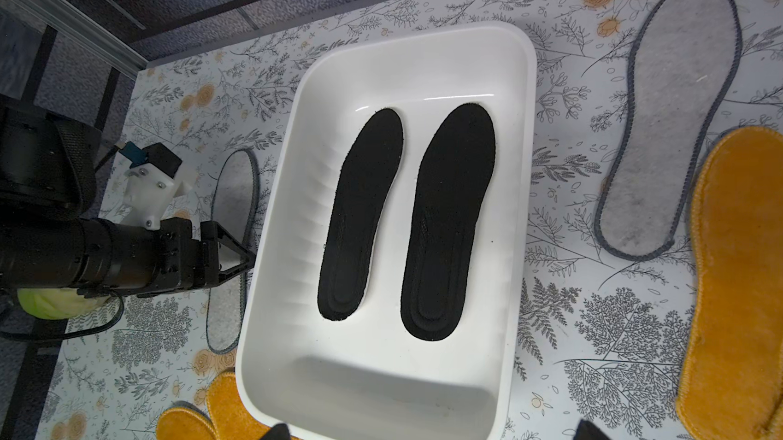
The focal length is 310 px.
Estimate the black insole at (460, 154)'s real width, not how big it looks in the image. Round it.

7 centimeters.

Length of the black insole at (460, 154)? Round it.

24 centimeters.

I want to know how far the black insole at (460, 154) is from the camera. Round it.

32 centimeters.

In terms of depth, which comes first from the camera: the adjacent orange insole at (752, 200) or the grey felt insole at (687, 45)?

The adjacent orange insole.

